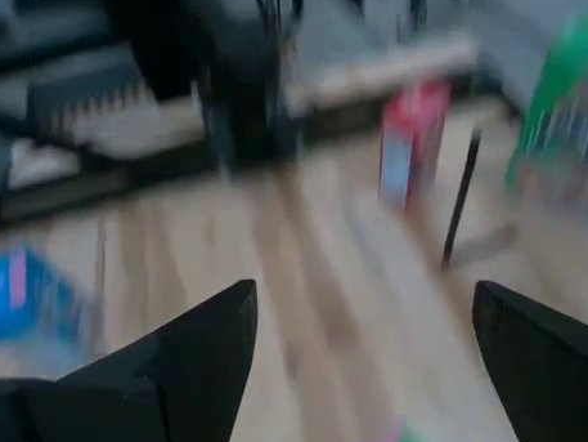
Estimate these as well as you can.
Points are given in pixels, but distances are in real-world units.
From pixel (85,14) to pixel (9,101) it is twenty-one centimetres.
In camera coordinates, pixel (505,398) has a depth of nine centimetres.
From the lens, pixel (85,14) is about eighty-two centimetres away.
Of pixel (125,308) and pixel (188,159), the one in front from the camera's view is pixel (125,308).
Pixel (167,150) and pixel (125,308) are twenty-four centimetres apart.
